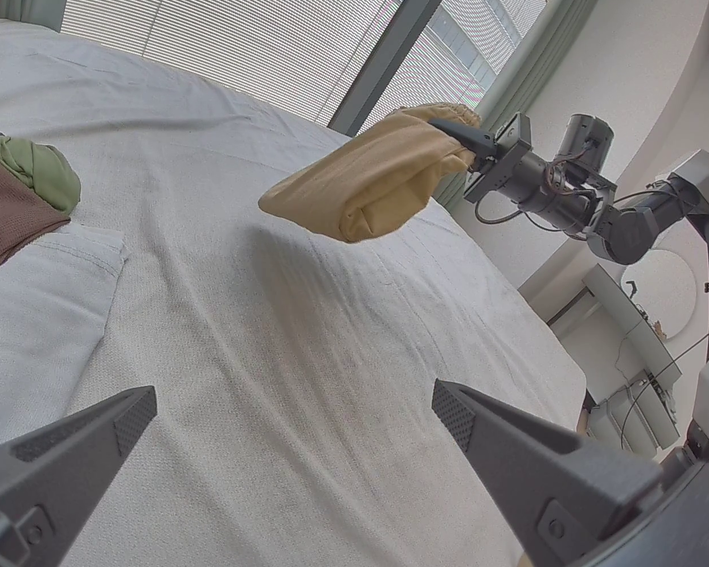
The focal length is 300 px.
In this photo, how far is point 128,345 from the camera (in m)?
0.20

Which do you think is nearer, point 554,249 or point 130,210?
point 130,210

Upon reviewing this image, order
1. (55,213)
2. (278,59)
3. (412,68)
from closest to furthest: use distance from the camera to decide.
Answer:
(55,213) → (278,59) → (412,68)

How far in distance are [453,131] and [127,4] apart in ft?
3.93

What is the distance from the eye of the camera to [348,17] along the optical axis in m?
1.02

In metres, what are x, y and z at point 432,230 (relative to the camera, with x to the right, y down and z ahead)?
(0.261, -0.171, 0.974)

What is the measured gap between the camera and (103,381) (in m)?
0.17

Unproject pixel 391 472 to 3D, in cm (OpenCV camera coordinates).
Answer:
(4.4, 19.1, 28.2)

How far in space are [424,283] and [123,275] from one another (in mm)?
530

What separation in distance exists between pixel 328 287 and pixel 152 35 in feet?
3.81

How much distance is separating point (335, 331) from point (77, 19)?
4.281 ft

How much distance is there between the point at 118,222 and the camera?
0.827ft

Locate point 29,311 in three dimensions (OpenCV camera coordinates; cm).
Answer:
(-21.4, 2.8, 12.4)

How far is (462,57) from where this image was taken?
4.461ft

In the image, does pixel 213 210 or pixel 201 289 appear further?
pixel 213 210

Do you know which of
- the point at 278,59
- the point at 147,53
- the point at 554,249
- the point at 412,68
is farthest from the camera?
the point at 554,249

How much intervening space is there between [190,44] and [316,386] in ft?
4.13

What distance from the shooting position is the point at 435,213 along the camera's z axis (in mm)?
1205

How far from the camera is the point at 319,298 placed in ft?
1.29

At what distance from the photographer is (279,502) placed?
7.81 inches

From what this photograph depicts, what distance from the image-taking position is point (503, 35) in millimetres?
1336

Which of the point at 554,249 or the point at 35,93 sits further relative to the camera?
the point at 554,249

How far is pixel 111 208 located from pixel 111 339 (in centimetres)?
16.9
